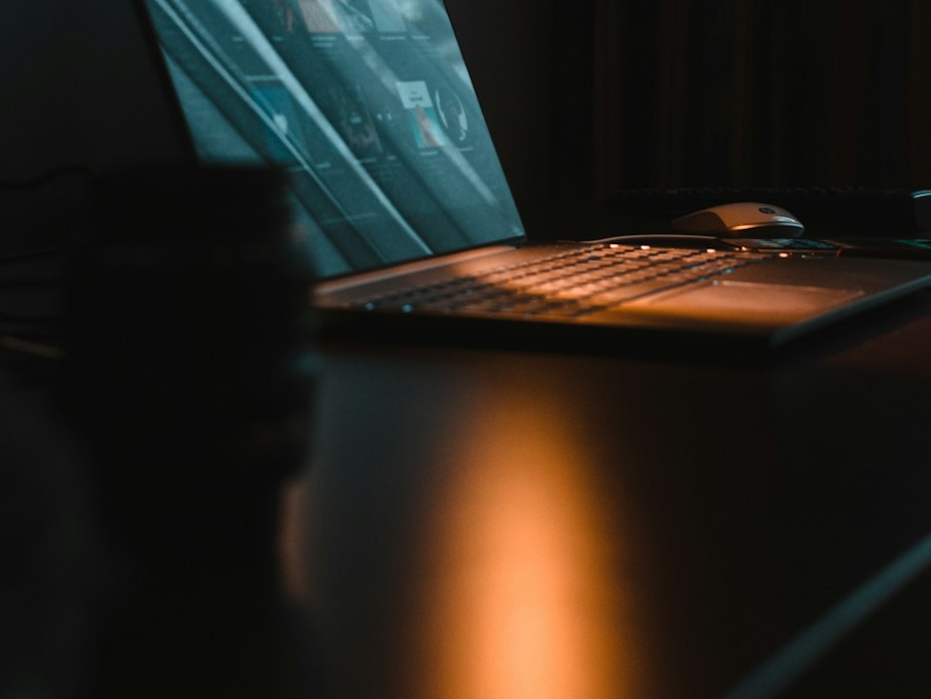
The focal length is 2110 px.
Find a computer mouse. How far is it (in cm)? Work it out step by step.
Location: (739, 220)
Edge pixels: (671, 221), (799, 221)
Span in pixels = 799 - 671 = 128 px
True span ≈ 8.0 cm
Depth = focal length × true span / span in pixels = 2110 × 8.0 / 128 = 131.9 cm
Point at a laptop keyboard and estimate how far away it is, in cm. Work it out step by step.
Location: (565, 284)
Edge pixels: (364, 305), (766, 258)
Span in pixels = √((766 - 364)² + (305 - 258)²) = 405 px
True span ≈ 21.5 cm
Depth = focal length × true span / span in pixels = 2110 × 21.5 / 405 = 112.0 cm
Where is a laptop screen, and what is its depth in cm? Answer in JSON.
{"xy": [312, 51], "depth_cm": 129.5}
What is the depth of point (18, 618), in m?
0.672
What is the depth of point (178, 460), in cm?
77.2
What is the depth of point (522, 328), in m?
1.024
